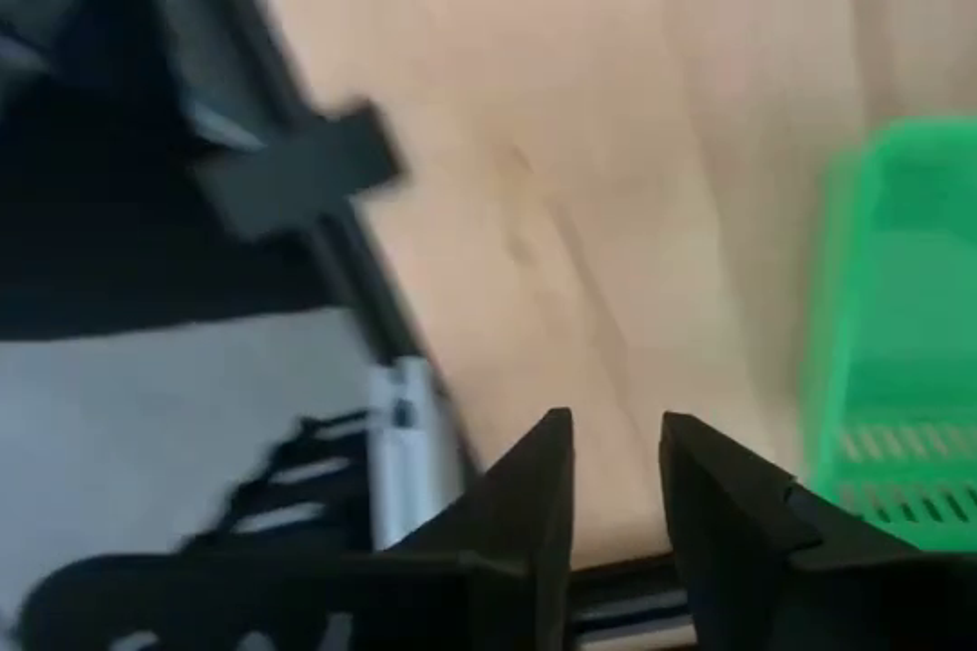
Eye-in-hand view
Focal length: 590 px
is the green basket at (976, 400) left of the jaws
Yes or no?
No.
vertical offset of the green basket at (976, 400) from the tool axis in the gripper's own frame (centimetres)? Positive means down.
3.3
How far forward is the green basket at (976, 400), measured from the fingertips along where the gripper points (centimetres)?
7.5
